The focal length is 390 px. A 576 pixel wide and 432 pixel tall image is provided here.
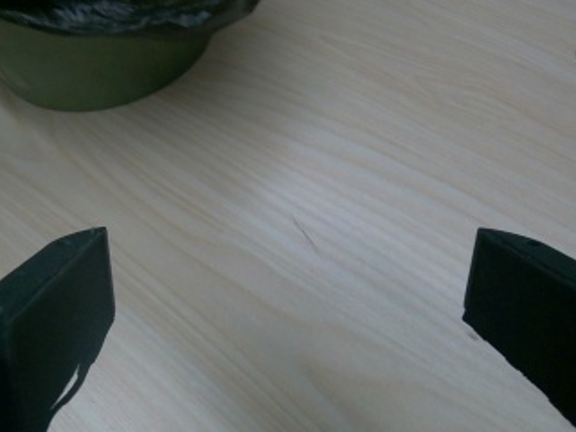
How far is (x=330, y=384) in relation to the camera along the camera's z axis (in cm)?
17.2

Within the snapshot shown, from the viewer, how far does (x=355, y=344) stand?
0.18m

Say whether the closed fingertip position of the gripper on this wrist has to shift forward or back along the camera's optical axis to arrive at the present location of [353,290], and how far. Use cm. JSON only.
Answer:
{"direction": "forward", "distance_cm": 7.9}

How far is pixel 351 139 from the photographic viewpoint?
0.24m

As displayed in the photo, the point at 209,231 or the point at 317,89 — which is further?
the point at 317,89

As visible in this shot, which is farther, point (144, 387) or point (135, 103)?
point (135, 103)

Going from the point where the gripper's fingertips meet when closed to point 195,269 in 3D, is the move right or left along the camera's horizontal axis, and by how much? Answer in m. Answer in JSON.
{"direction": "left", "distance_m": 0.046}

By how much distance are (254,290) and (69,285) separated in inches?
5.06

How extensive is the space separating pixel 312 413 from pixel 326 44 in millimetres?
231

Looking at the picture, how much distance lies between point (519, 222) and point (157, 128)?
0.692ft

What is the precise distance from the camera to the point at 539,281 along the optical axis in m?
0.08

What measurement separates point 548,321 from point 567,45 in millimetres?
274

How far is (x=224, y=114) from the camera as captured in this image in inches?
9.65

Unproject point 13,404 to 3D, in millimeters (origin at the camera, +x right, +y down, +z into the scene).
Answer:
(-41, 28, 55)

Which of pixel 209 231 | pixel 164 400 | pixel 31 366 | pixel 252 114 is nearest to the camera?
pixel 31 366

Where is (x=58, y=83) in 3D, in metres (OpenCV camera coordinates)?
(-0.136, -0.078, 0.219)

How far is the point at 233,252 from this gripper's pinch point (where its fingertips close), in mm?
93

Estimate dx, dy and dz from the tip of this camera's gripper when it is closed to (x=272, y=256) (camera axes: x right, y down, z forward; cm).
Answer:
(-0.7, 1.4, 8.7)

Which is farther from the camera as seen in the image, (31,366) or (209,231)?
(209,231)

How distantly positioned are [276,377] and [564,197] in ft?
0.58

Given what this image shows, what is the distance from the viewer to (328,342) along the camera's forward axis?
7.10 inches

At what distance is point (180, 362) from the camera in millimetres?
175

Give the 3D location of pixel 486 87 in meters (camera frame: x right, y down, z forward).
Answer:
(0.124, -0.081, 0.256)

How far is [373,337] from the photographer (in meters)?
0.18

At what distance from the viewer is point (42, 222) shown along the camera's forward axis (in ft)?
0.69

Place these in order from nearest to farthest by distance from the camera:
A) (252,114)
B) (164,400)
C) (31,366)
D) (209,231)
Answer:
(31,366), (164,400), (209,231), (252,114)

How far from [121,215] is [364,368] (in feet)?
0.48
